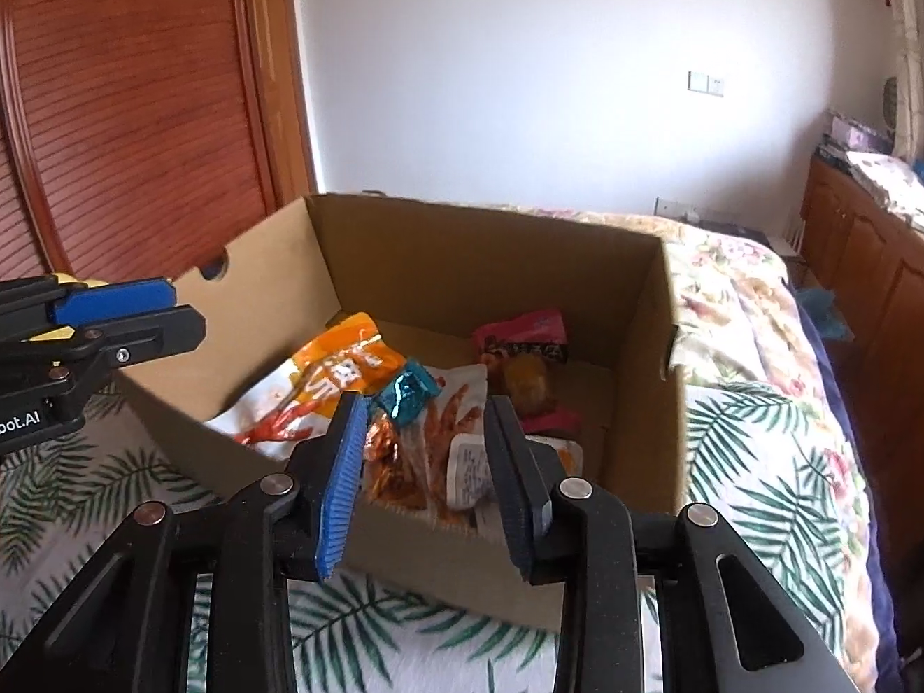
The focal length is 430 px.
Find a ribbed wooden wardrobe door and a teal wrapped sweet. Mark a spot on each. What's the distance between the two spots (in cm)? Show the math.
Ribbed wooden wardrobe door: pixel (107, 60), depth ~ 62.8 cm
Teal wrapped sweet: pixel (408, 393), depth ~ 28.7 cm
Offset across the image ~ 86.0 cm
Depth offset = 62.8 - 28.7 = 34.1 cm
Distance = sqrt(offset across the image**2 + depth offset**2) = sqrt(86.0**2 + 34.1**2) = 92.5 cm
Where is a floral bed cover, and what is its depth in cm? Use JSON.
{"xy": [736, 284], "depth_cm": 84.7}
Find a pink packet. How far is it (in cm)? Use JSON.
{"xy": [523, 337], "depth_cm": 32.3}
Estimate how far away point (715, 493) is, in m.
0.218
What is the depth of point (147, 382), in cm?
23.5
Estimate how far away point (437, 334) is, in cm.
38.6
